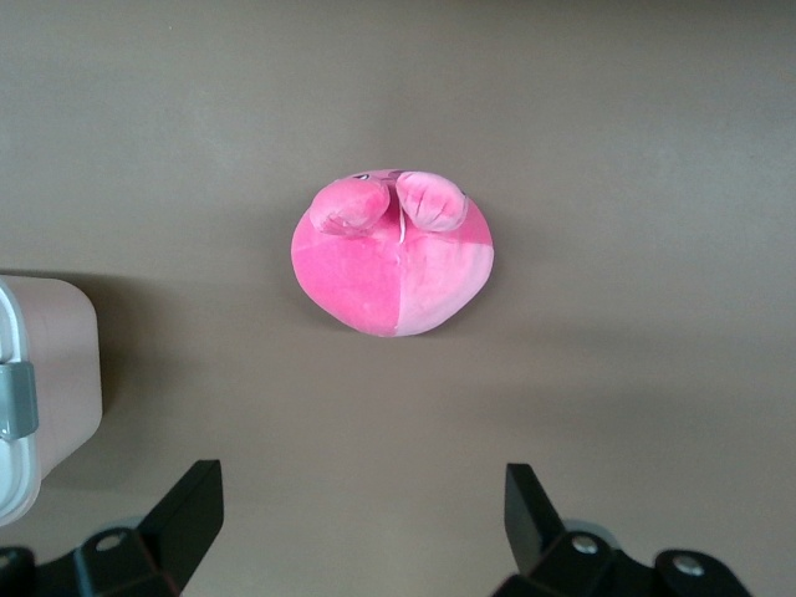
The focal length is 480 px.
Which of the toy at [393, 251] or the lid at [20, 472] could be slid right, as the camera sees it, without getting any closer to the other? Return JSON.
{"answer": "the toy"}
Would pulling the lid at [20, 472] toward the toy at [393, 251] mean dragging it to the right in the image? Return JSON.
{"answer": "yes"}
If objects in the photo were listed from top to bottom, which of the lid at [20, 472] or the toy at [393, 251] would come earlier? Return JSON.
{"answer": "the toy"}
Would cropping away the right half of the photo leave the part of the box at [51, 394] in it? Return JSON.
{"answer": "yes"}
